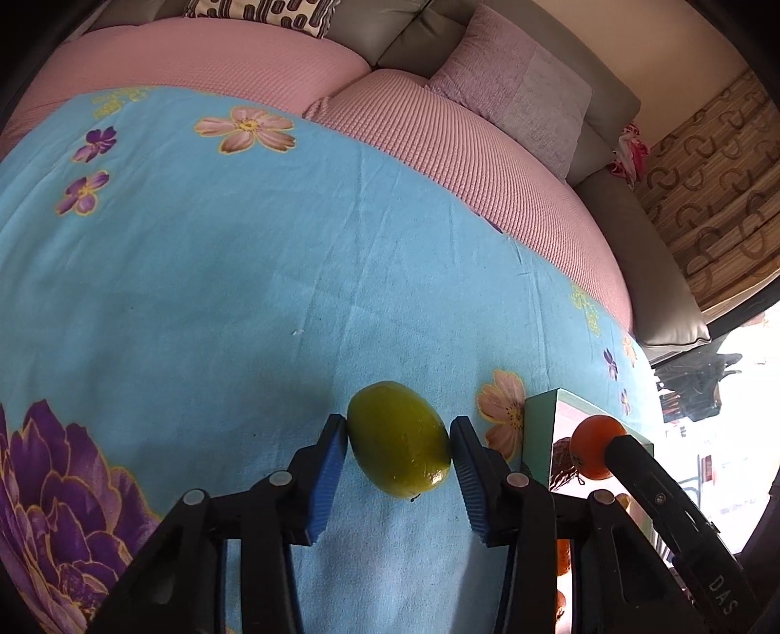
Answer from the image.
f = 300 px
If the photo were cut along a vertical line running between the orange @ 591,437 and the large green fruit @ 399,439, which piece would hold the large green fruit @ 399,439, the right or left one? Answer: left
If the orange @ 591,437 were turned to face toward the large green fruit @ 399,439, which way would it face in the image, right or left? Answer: left
